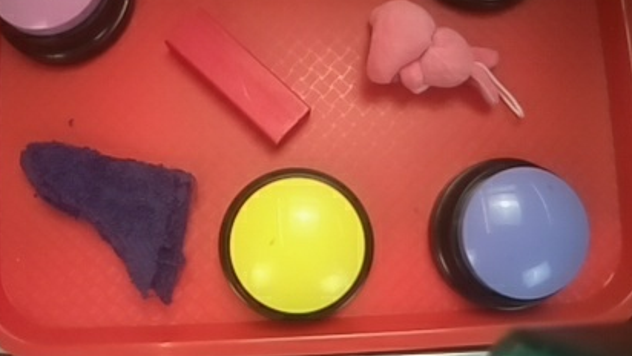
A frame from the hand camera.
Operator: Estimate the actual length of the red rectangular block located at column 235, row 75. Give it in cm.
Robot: That's around 9.5 centimetres.
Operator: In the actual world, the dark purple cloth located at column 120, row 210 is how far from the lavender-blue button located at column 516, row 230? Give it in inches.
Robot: My estimate is 9.0 inches.
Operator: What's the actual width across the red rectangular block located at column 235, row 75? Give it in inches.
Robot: Close to 1.1 inches.
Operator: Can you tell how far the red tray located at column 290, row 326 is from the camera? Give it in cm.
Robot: It's roughly 30.1 centimetres from the lens.
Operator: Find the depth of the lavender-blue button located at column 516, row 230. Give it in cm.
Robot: 27.5 centimetres.
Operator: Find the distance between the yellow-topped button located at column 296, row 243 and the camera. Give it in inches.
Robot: 10.9 inches.
